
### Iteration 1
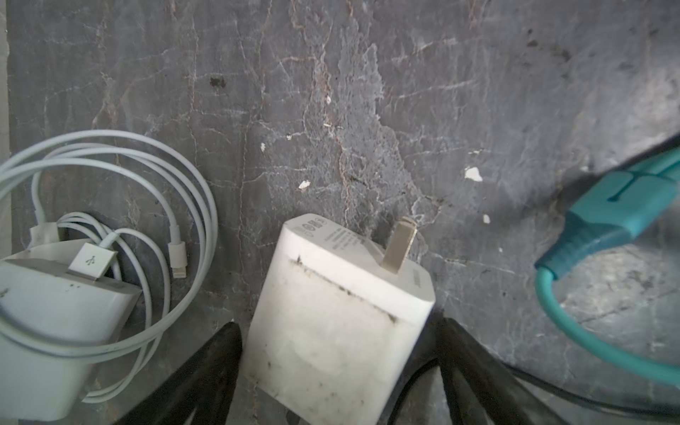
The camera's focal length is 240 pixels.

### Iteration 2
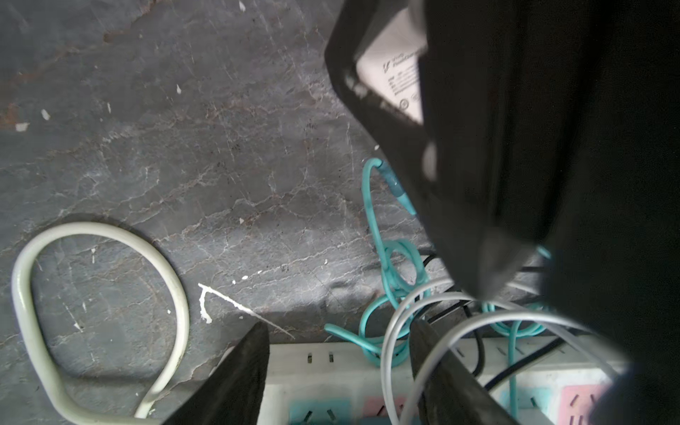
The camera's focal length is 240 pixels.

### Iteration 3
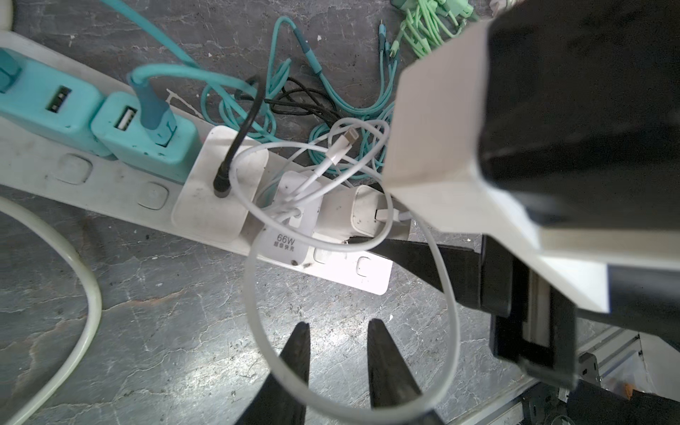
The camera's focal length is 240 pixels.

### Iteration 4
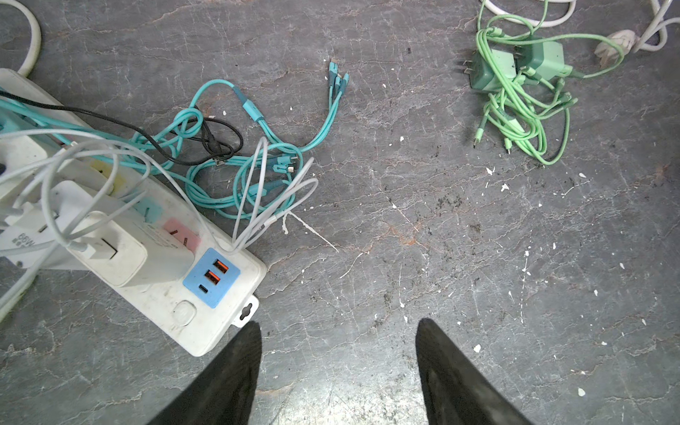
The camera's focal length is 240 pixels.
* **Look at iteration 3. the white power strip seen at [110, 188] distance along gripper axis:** 7.7 cm
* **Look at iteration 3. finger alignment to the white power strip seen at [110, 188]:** 14.3 cm left, 2.8 cm up
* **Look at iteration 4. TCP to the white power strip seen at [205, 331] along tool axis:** 6.4 cm
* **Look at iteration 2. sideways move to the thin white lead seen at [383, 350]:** 2.6 cm right
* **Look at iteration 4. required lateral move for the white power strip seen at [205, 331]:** Left
